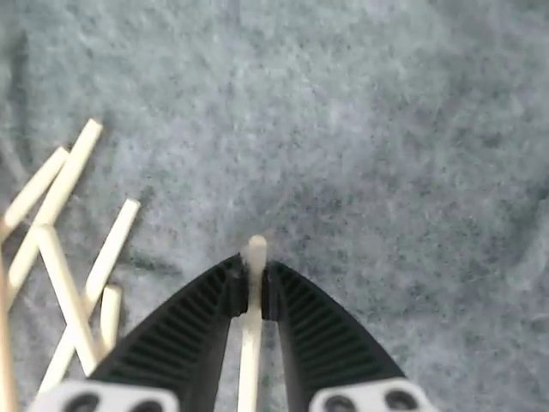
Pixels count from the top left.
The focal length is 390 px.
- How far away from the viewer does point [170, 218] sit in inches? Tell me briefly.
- About 5.2 in.
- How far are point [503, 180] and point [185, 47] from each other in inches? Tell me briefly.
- Roughly 4.2 in.
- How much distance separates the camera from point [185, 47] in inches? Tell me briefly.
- 4.8 in.
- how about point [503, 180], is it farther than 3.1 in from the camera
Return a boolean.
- True
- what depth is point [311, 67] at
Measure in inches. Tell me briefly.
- Roughly 4.7 in from the viewpoint.
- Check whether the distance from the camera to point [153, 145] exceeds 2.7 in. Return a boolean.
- True
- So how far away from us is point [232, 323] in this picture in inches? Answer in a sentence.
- I'd say 5.1 in.
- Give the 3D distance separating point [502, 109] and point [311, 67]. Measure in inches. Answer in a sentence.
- It comes to 2.3 in.
